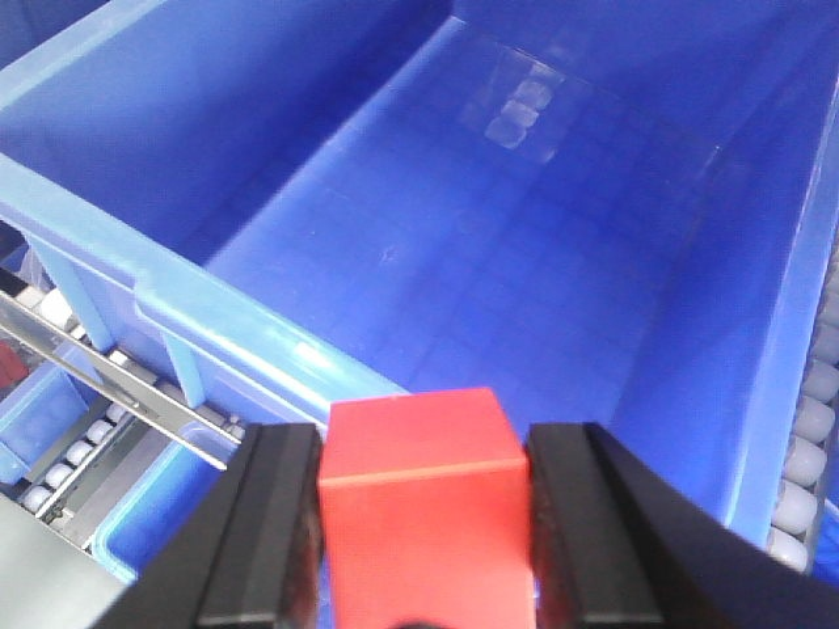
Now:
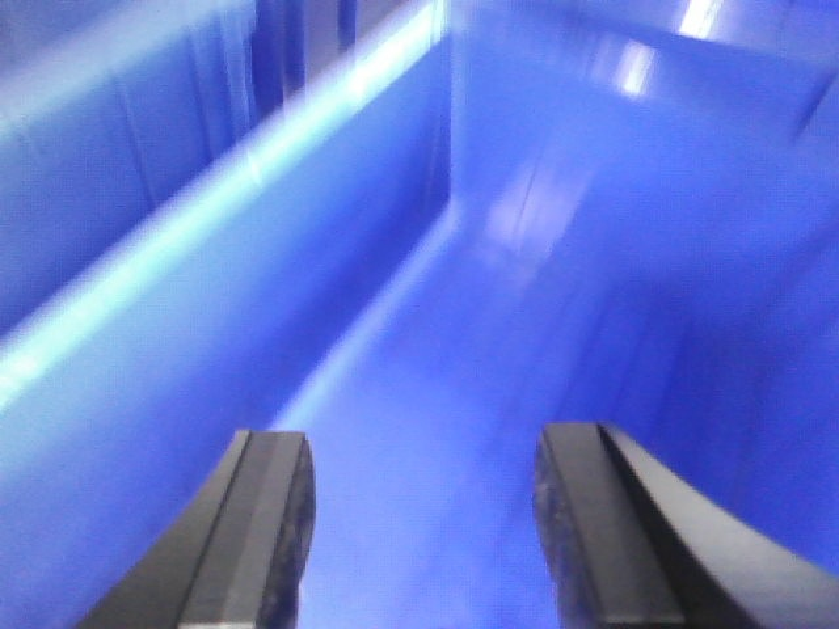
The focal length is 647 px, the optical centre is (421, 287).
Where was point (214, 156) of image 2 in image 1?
out of view
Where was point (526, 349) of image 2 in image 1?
[513, 136]
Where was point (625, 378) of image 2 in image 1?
[597, 165]
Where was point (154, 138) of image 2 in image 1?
out of view
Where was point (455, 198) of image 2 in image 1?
out of view
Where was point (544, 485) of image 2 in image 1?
on the gripper
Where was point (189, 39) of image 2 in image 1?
out of view
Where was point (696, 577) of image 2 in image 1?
on the gripper
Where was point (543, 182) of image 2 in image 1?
out of view
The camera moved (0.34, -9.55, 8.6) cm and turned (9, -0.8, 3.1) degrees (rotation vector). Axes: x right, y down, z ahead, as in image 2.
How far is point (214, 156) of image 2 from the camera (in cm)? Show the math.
Same point in image 1: out of view, so can't triangulate
Depth ≈ 49.7 cm
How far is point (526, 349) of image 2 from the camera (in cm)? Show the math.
Same point in image 1: (513, 136)
Lens distortion: small
Corrected for the turn = (513, 136) rotated by (-9, 0.8, -3.1) degrees = (514, 235)
Parallax in y = 235 − 349 = -114 px
Pixels from centre = 235 − 287 = -52 px
Depth = (focal length × move down − pixels from centre × move ahead) ÷ parallax = (647 × (-9.55) − (-52) × 8.6) ÷ (-114) = (-6178.85 − (-447.2)) ÷ (-114) = -5731.65 ÷ (-114) = 50.3 cm
